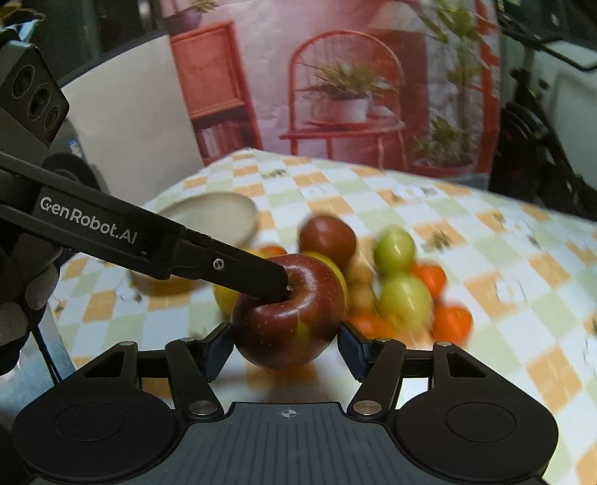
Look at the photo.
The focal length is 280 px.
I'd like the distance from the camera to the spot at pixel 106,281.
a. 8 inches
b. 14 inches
b

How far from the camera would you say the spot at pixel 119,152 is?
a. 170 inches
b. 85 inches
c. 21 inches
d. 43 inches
d

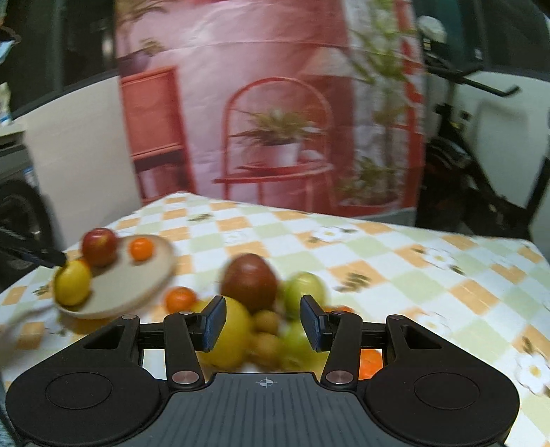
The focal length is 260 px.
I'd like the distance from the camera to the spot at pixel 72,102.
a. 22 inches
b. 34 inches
b

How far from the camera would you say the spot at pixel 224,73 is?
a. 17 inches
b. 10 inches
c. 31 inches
c

